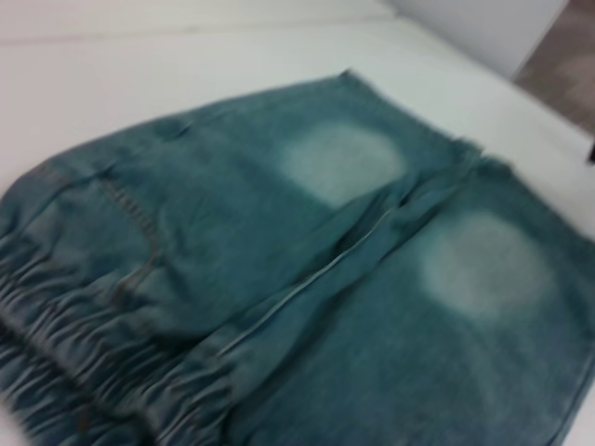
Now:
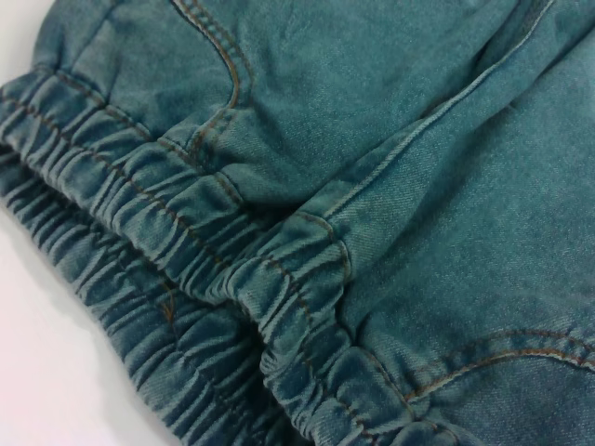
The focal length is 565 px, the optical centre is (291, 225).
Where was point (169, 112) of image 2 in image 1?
[98, 267]
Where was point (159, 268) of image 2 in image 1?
[79, 383]
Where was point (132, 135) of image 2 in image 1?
[67, 281]
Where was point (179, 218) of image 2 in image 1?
[99, 345]
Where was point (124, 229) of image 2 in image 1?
[55, 350]
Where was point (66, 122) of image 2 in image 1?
[15, 269]
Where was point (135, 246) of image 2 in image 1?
[60, 365]
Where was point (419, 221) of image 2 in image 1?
[292, 358]
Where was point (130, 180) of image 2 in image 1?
[62, 314]
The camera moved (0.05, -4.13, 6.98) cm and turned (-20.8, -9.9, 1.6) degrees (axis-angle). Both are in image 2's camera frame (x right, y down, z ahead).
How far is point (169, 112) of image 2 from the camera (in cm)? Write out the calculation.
In image 1: (98, 267)
Lens distortion: small
Corrected for the turn = (98, 267) rotated by (20.8, 9.9, -1.6) degrees = (196, 63)
Disparity in y = 63 − 112 = -49 px
Pixels from centre = 63 − 225 = -162 px
Depth = (focal length × move down − pixels from centre × move ahead) ÷ disparity = (565 × (-4.13) − (-162) × 6.98) ÷ (-49) = (-2333.45 − (-1130.76)) ÷ (-49) = -1202.69 ÷ (-49) = 24.5 cm
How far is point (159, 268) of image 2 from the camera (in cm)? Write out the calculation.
In image 1: (79, 383)
Lens distortion: small
Corrected for the turn = (79, 383) rotated by (20.8, 9.9, -1.6) degrees = (192, 175)
Disparity in y = 175 − 268 = -93 px
Pixels from centre = 175 − 225 = -50 px
Depth = (focal length × move down − pixels from centre × move ahead) ÷ disparity = (565 × (-4.13) − (-50) × 6.98) ÷ (-93) = (-2333.45 − (-349)) ÷ (-93) = -1984.45 ÷ (-93) = 21.3 cm
